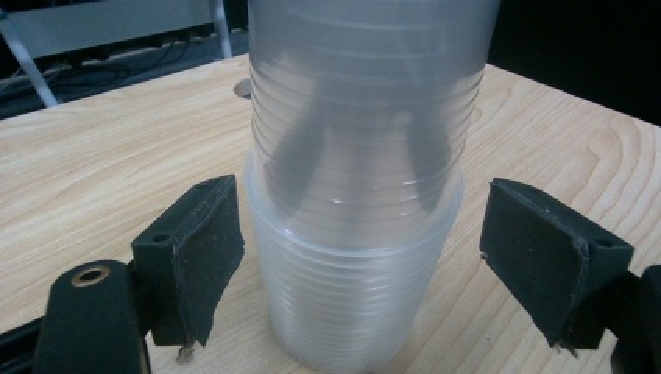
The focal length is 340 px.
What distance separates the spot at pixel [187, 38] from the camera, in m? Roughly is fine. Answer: 1.93 m.
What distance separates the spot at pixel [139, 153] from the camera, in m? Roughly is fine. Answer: 0.26 m.
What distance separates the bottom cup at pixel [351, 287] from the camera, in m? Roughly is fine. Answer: 0.10 m.
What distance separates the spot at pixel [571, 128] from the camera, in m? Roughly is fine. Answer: 0.31 m.
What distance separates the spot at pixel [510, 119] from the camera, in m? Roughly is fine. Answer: 0.31 m.
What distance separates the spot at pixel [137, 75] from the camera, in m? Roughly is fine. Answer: 1.65 m.
